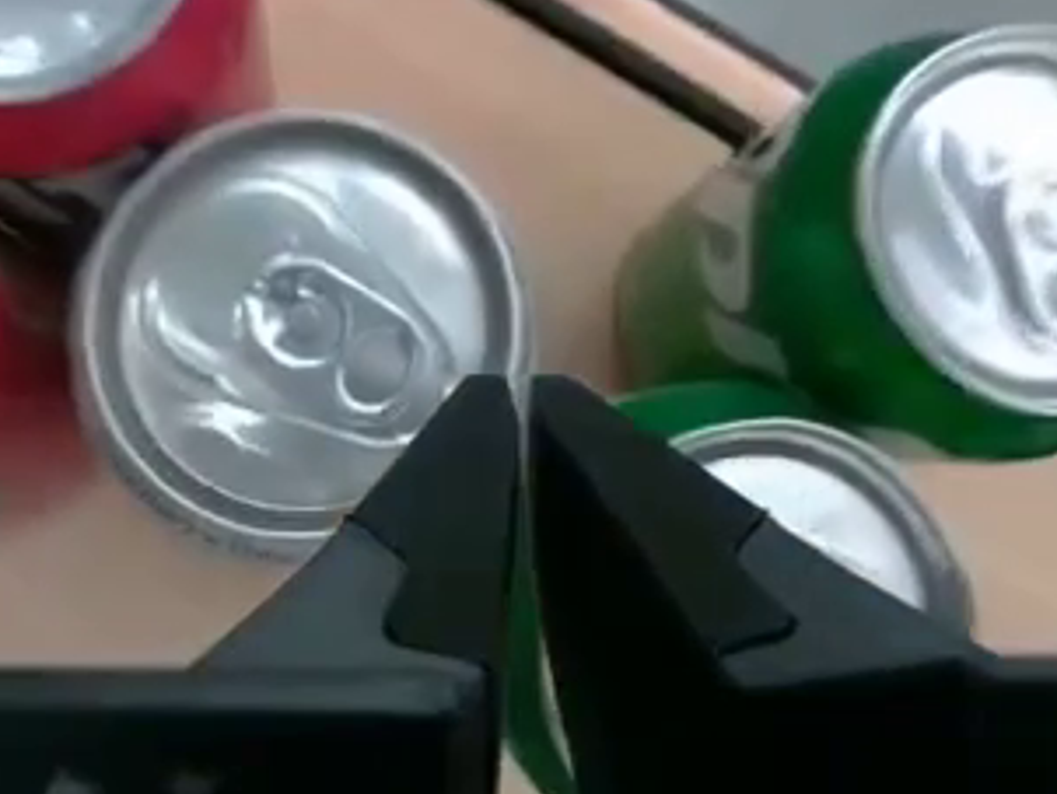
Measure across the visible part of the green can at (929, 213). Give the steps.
Real size ~ 5.6 cm
Edges: (929, 40), (929, 438)
Size in the image = 438 - 40 = 398 px
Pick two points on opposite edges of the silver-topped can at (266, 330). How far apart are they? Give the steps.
Real size ~ 5.7 cm
Edges: (109, 458), (457, 176)
Size in the image = sqrt((457 - 109)**2 + (458 - 176)**2) = 448 px
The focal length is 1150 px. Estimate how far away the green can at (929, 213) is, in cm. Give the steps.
Depth = focal length * real size / size in the image = 1150 * 5.6 / 398 = 16.2 cm
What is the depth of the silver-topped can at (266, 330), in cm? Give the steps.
Depth = focal length * real size / size in the image = 1150 * 5.7 / 448 = 14.6 cm
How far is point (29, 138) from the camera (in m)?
0.152
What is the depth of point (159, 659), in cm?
24.9
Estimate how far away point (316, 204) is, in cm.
14.8
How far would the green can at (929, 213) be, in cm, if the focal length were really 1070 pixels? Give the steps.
Depth = focal length * real size / size in the image = 1070 * 5.6 / 398 = 15.1 cm
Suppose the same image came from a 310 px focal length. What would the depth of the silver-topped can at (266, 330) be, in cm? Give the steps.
Depth = focal length * real size / size in the image = 310 * 5.7 / 448 = 3.9 cm
